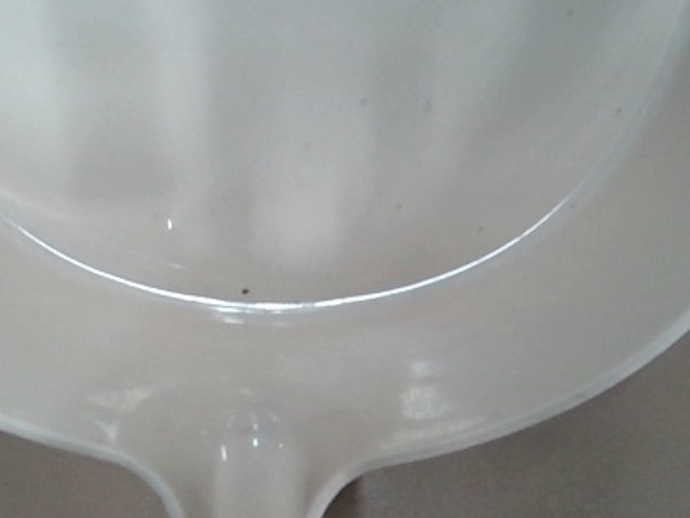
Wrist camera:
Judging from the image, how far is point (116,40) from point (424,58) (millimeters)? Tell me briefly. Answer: Estimated: 73 mm.
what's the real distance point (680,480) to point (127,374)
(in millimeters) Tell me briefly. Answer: About 163 mm apart.
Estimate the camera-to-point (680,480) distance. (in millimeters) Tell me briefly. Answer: Depth: 208 mm.
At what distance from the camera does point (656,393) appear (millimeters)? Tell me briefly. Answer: 201 mm, roughly.
